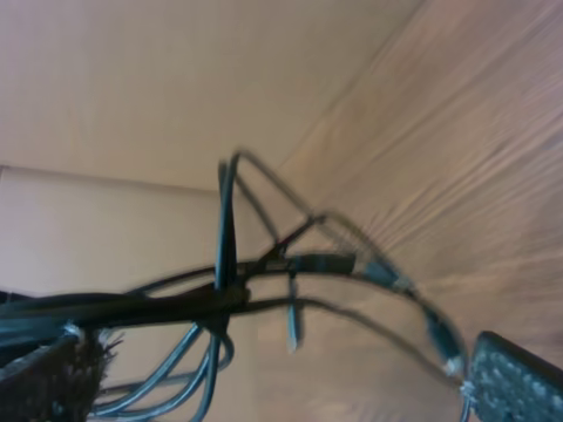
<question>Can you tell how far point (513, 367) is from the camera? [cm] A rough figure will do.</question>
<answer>8 centimeters</answer>
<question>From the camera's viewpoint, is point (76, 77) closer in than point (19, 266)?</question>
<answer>yes</answer>
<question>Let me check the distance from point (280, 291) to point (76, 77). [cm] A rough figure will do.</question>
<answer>60 centimeters</answer>
